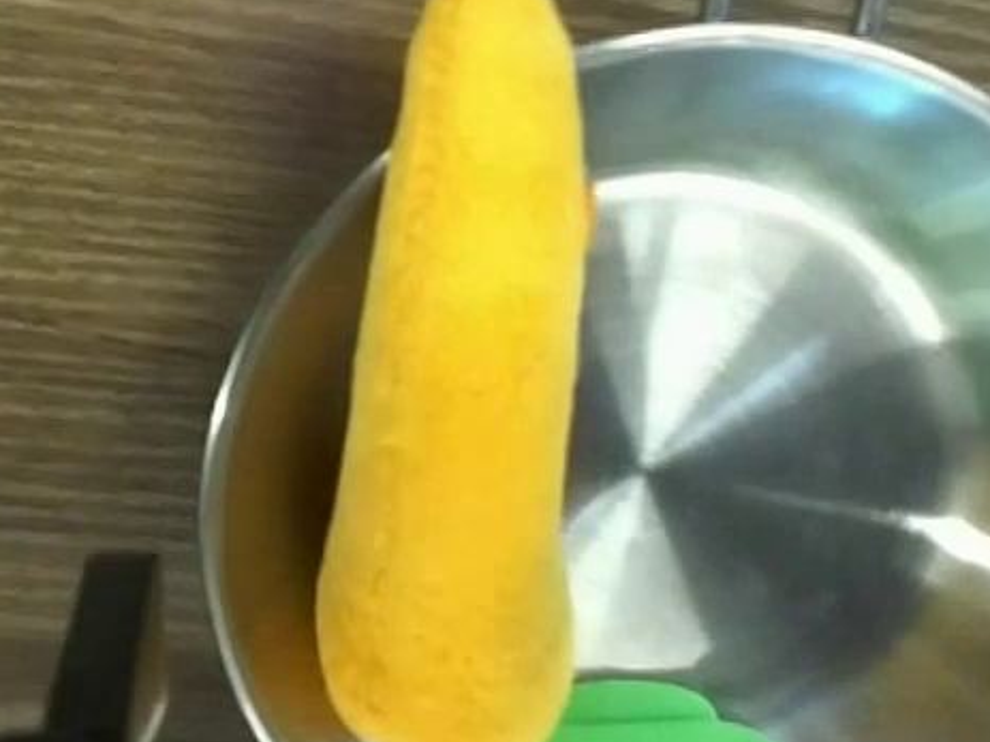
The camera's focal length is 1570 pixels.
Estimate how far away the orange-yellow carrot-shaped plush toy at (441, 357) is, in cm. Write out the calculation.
Physical size ≈ 2.7 cm
Opposite edges: (355, 354), (575, 363)
Size in the image = √((575 - 355)² + (363 - 354)²) = 220 px
Distance = focal length · physical size / size in the image = 1570 · 2.7 / 220 = 19.3 cm
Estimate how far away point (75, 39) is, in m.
0.229
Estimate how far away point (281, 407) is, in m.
0.219
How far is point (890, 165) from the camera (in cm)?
22.0
